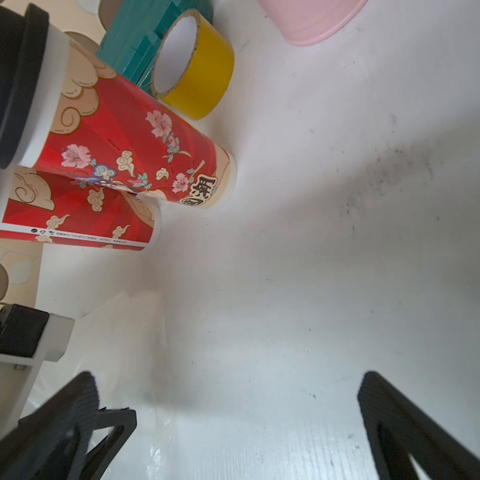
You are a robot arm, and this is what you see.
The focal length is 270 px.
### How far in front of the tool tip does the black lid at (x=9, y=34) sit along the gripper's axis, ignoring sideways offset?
3.8 inches.

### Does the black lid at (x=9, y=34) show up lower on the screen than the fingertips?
No.

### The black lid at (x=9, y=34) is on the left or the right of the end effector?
Left.

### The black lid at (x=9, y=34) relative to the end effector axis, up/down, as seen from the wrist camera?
Up: 4.4 inches.

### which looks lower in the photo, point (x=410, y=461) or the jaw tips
Point (x=410, y=461).

